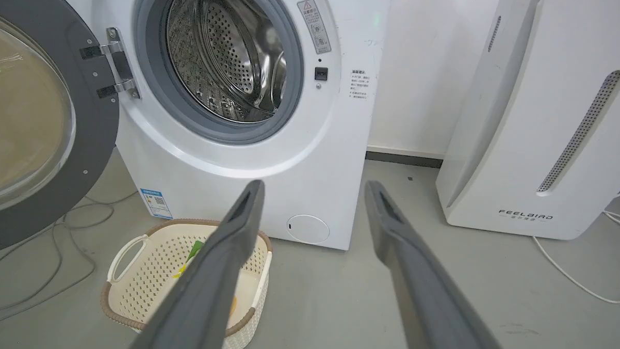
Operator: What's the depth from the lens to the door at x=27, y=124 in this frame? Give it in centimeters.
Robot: About 38.6 centimeters.
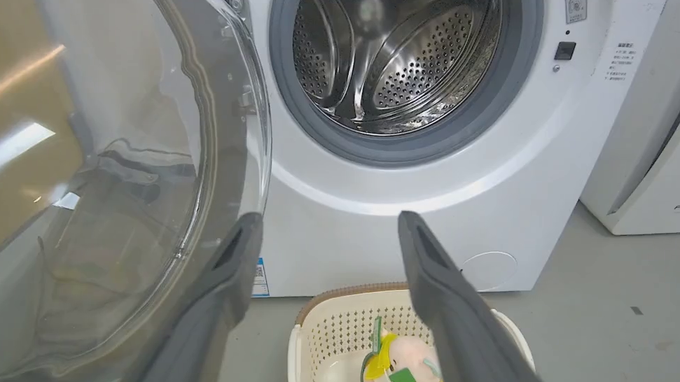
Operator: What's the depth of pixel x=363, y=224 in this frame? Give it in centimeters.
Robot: About 56.5 centimeters.
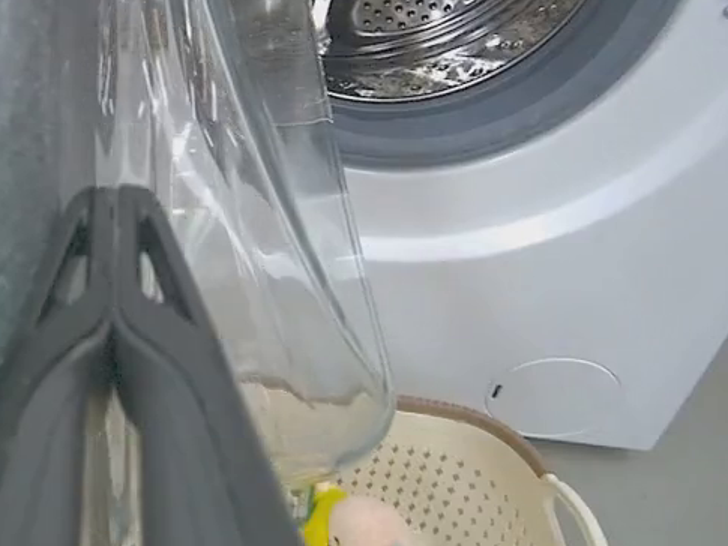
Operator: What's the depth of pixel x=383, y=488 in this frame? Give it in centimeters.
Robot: About 69.7 centimeters.
